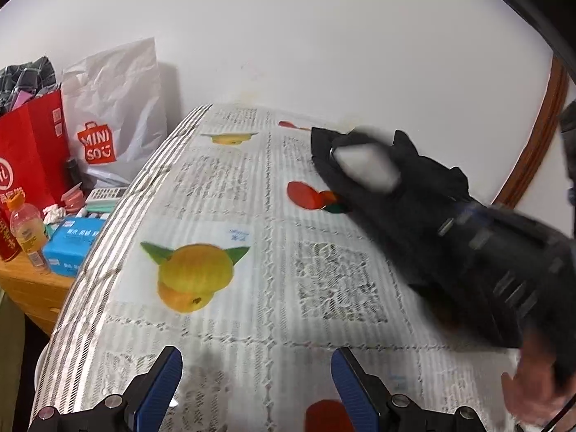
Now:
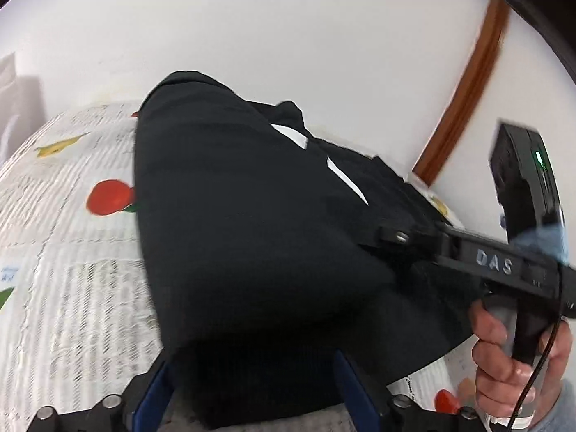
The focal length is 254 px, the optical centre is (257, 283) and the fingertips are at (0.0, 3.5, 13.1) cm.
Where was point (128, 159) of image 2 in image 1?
[305, 167]
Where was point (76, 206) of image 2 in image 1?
[280, 196]
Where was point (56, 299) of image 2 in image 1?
[291, 263]
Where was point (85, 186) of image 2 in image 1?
[279, 181]
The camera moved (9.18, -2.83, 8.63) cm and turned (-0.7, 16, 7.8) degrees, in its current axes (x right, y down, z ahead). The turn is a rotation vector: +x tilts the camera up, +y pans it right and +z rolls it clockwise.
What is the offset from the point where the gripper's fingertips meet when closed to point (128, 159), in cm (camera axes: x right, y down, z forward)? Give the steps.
Same point in image 1: (305, 167)
Lens distortion: too large to triangulate
Depth by eye ≈ 22.2 cm
Right of the camera ≈ -13.8 cm
Down from the camera ≈ -13.2 cm
From the fingertips = (right, down, depth) − fingertips = (-13.8, -13.2, 22.2) − (0.0, 3.5, 13.1) = (-13.8, -16.7, 9.1) cm
Between the fingers? no
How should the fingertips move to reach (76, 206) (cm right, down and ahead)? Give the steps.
Same point in image 1: (280, 196)
Lens distortion: too large to triangulate
Depth by eye ≈ 16.5 cm
Right of the camera ≈ -15.1 cm
Down from the camera ≈ -6.4 cm
From the fingertips = (right, down, depth) − fingertips = (-15.1, -6.4, 16.5) − (0.0, 3.5, 13.1) = (-15.1, -9.9, 3.4) cm
Between the fingers? no
